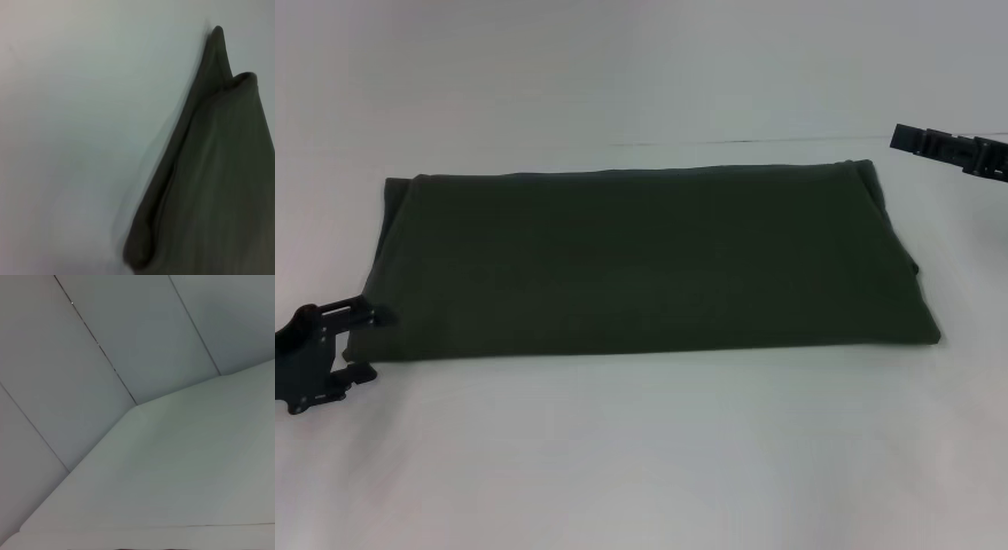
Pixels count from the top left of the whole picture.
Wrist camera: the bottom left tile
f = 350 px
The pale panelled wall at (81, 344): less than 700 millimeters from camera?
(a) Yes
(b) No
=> (b)
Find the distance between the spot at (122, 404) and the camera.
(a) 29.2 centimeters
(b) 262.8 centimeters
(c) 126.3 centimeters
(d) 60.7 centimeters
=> (c)
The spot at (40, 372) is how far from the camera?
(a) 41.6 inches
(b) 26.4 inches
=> (a)
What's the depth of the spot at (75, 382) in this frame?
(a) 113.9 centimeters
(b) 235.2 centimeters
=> (a)
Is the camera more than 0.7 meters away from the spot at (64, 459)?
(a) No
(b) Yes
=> (b)
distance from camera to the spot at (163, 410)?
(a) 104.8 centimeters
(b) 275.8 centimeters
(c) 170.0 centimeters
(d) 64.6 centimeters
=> (a)
